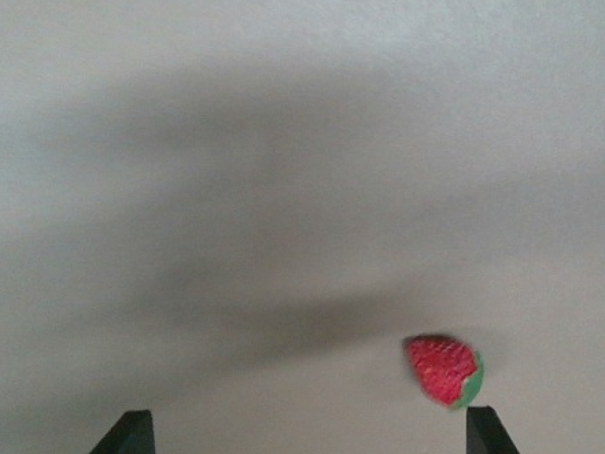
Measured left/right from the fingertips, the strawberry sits 57 mm right.
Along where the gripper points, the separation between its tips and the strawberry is 73 mm.
